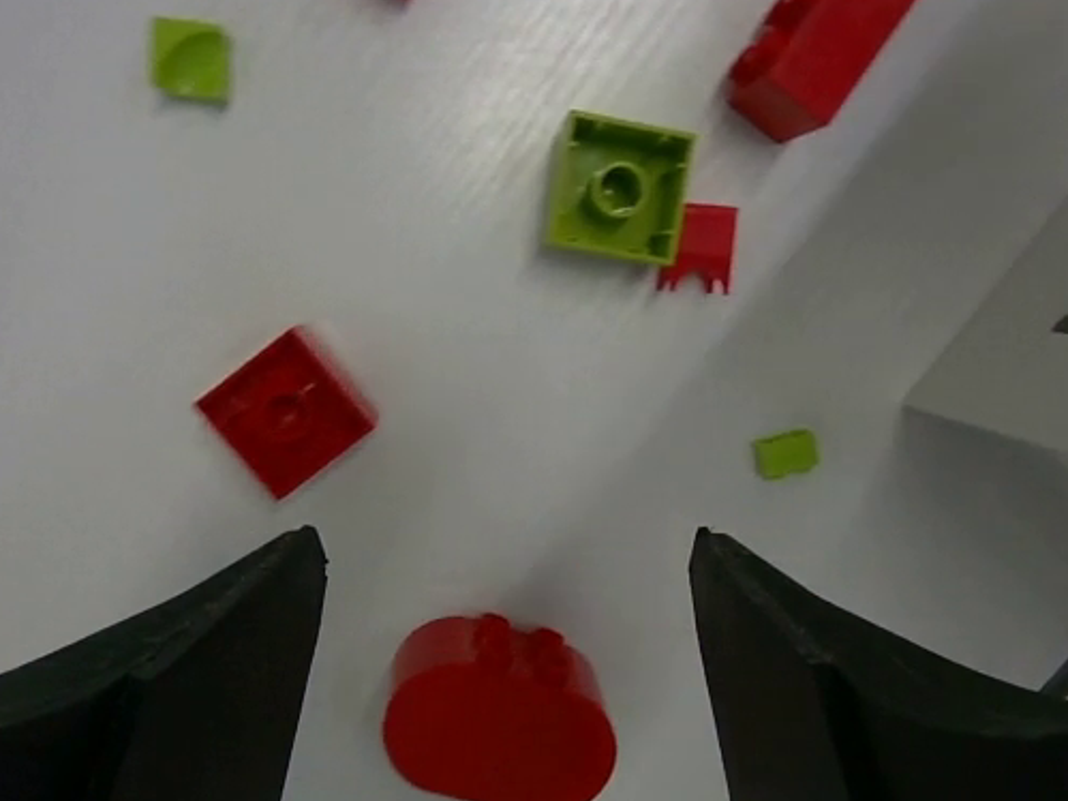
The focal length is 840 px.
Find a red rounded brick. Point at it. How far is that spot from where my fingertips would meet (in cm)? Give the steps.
Where the fingertips would meet: pixel (502, 553), depth: about 14.9 cm
Red rounded brick: pixel (495, 712), depth: about 21.8 cm
Forward = object depth - fingertip depth = 21.8 - 14.9 = 6.9 cm
Right of the fingertips: about -0.5 cm
Down from the fingertips: about 5.0 cm
Straight-line distance = sqrt(forward^2 + right^2 + down^2) = sqrt(6.9^2 + (-0.5)^2 + 5.0^2) = 8.5 cm
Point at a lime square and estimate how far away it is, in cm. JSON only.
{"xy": [617, 189], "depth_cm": 21.1}
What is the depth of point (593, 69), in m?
0.216
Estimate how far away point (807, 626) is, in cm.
9.8
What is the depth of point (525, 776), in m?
0.223
